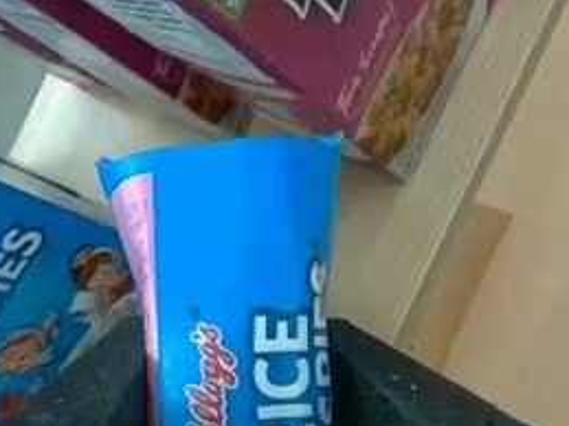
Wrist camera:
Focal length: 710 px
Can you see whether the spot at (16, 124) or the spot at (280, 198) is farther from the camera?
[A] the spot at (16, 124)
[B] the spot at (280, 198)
[A]

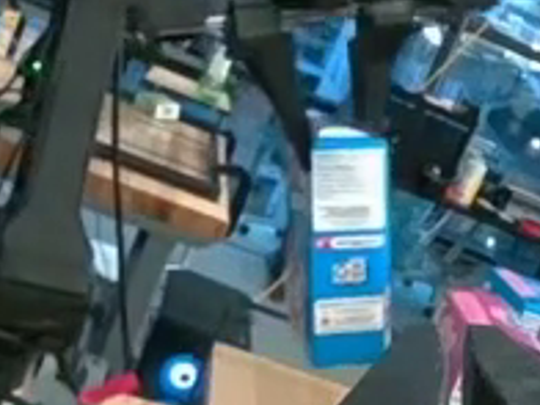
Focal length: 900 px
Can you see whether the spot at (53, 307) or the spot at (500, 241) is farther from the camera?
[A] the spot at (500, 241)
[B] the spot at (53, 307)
[A]

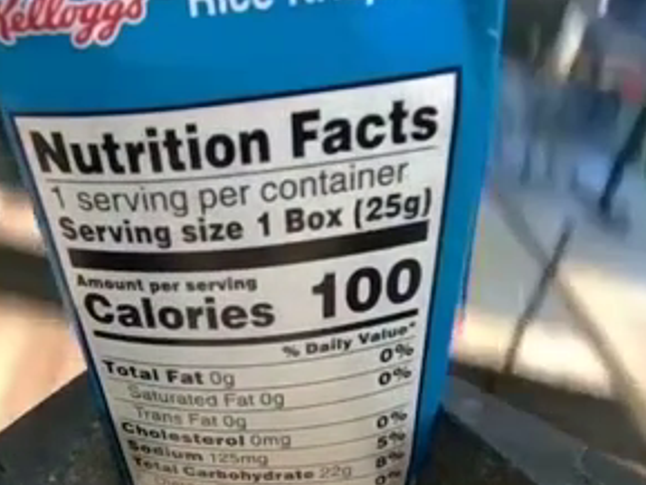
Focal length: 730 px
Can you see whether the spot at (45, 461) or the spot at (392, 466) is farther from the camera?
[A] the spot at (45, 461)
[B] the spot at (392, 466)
[B]

